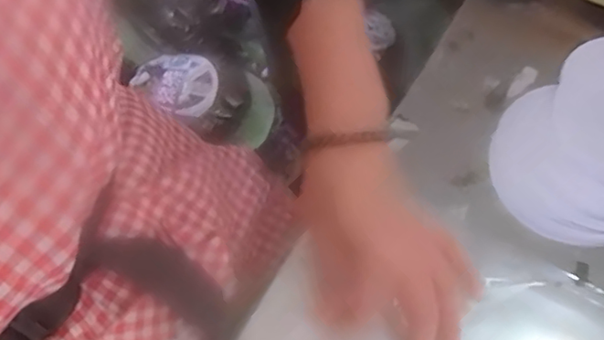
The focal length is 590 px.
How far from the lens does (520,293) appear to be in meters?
0.380

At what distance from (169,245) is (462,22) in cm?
30.9

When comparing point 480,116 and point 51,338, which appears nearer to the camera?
point 51,338

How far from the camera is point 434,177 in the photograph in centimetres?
42.0

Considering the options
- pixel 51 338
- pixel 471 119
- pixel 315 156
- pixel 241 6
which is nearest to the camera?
pixel 51 338

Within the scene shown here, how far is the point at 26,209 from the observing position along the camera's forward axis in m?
0.189

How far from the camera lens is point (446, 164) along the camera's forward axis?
16.73 inches

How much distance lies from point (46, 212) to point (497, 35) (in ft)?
1.309

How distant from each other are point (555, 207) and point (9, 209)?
344 millimetres

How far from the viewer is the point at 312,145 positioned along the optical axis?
0.324 meters

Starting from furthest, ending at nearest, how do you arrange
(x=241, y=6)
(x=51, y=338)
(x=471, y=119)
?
(x=241, y=6) > (x=471, y=119) > (x=51, y=338)

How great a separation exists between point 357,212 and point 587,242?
187 millimetres

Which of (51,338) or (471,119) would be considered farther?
(471,119)

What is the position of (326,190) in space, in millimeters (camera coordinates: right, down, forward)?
(14, 12, 319)

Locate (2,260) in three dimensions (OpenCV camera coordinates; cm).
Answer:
(-9.2, 2.8, 18.9)

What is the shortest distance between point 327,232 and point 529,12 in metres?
0.302

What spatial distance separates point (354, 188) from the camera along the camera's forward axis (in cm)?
31.1

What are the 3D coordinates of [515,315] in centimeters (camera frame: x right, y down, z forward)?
(14.4, 9.8, 37.7)

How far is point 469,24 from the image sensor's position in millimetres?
489

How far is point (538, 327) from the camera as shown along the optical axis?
0.371m

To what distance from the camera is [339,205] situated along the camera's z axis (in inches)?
12.42
